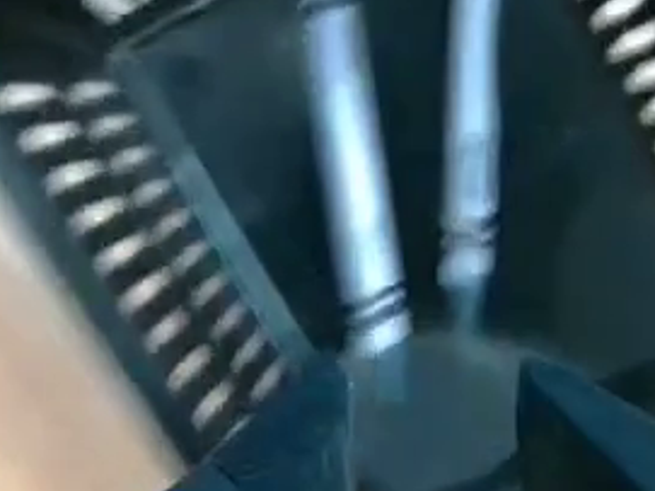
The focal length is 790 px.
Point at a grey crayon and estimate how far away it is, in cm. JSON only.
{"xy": [363, 230], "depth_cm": 15.5}
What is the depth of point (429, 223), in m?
0.161
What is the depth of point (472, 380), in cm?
16.6
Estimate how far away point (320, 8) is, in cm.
15.2
